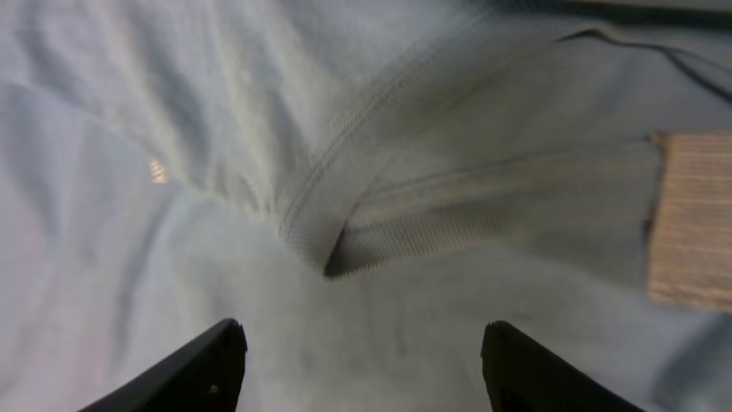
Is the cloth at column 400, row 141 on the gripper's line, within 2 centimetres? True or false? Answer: False.
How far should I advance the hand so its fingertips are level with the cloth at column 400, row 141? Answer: Approximately 5.1 centimetres.
